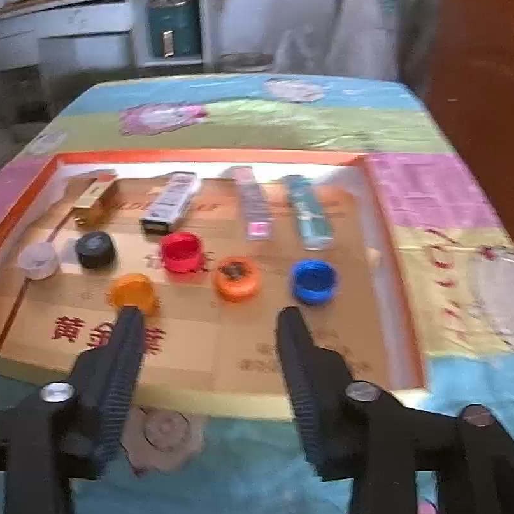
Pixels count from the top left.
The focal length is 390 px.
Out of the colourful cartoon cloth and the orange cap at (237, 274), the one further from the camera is the orange cap.
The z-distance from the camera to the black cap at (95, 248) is 0.276 m.
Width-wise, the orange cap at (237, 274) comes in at 0.030 m.
